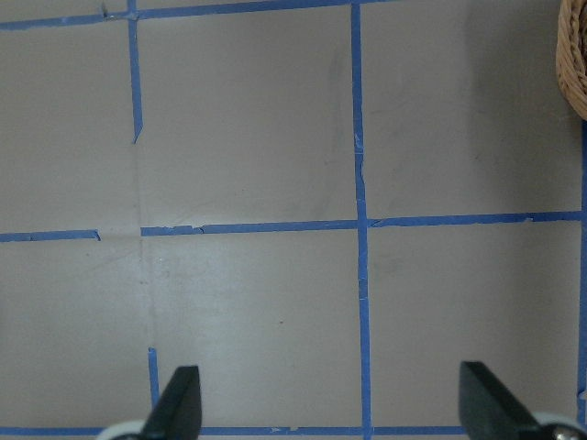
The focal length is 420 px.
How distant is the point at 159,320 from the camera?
0.492 metres

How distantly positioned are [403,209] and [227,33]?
0.269 m

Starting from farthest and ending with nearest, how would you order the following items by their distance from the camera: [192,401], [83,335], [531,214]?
[83,335] → [531,214] → [192,401]

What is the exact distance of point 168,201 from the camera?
1.569 feet

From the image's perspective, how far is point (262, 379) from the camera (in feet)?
1.609

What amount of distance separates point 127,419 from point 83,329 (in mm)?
120

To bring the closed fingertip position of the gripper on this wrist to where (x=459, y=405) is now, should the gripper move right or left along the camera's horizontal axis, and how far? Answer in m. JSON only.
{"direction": "right", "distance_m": 0.045}

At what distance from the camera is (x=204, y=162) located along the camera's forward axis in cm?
47.2

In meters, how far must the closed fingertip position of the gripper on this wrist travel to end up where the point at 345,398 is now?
0.361

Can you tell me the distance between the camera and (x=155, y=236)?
483mm

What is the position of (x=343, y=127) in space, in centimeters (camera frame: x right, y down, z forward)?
(4.8, -9.7, 45.9)

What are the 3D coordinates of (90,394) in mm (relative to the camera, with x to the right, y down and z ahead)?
(-250, 213, 506)

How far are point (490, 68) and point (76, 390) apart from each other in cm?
59.6

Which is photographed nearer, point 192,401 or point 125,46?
point 192,401

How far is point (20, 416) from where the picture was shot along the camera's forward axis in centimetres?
51.4

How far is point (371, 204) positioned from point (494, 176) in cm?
13.4

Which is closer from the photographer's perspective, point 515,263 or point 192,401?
point 192,401

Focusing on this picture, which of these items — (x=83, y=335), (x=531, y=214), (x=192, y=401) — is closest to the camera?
(x=192, y=401)

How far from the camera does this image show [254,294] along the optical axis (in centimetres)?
48.2

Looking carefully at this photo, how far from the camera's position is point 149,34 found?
463mm

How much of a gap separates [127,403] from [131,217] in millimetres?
224

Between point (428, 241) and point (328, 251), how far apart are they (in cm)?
11.0

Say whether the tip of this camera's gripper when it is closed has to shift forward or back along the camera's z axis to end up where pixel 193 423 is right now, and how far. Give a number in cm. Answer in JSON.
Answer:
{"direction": "back", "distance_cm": 2.4}

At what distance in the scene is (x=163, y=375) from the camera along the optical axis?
49.8cm

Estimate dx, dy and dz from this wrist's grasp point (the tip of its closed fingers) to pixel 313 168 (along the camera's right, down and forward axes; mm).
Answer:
(5, -114, 305)

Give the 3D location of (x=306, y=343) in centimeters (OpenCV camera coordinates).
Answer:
(0.9, 14.4, 48.3)
